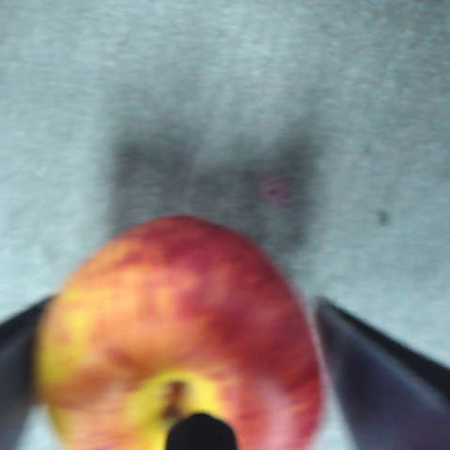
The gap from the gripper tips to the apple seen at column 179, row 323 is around 5 centimeters.
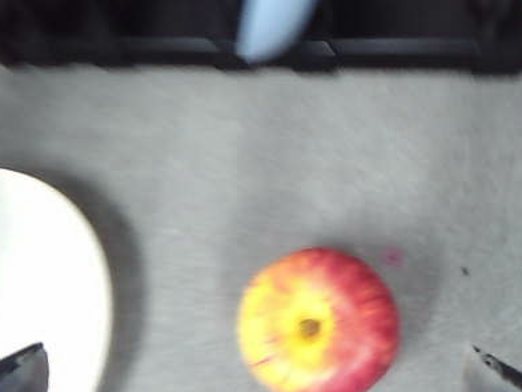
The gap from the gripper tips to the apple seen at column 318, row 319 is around 13 centimeters.
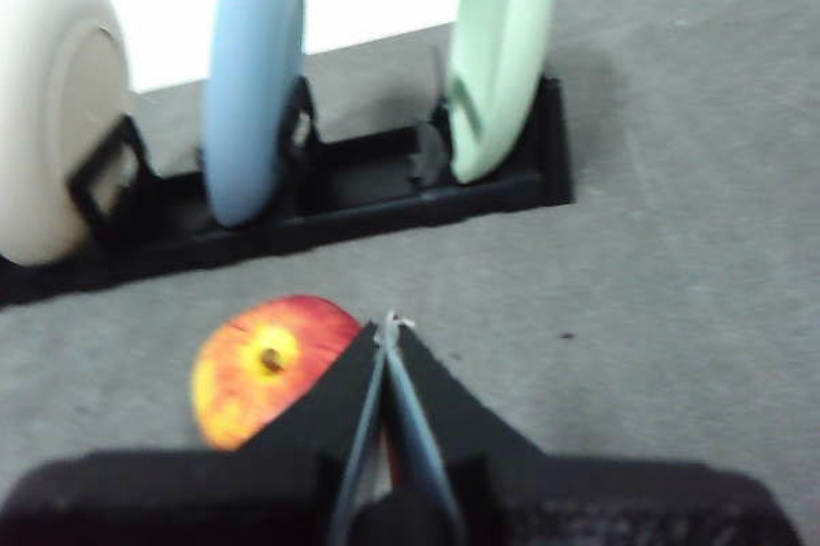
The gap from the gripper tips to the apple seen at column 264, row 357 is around 11 centimeters.
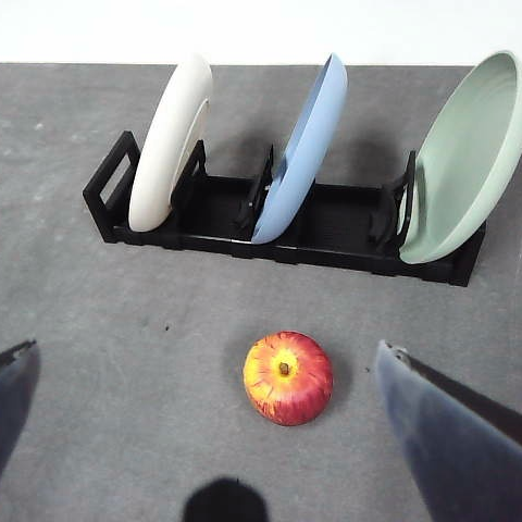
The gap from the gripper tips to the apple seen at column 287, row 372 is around 26 centimeters.
